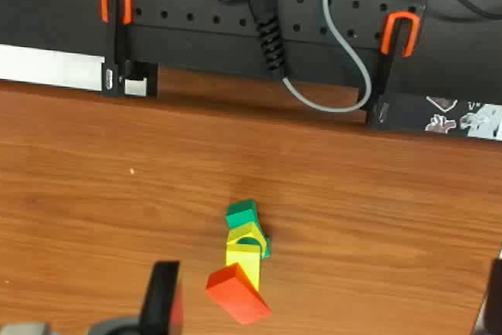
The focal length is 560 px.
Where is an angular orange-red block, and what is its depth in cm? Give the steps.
Location: (229, 288)
Endpoints: (217, 270), (252, 322)
Size in pixels = √((252 - 217)² + (322 - 270)²) = 63 px
Real size ≈ 5.6 cm
Depth = focal length · real size / size in pixels = 560 · 5.6 / 63 = 49.8 cm
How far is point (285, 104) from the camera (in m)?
0.601
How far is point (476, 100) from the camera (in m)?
0.551
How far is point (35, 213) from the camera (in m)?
0.663
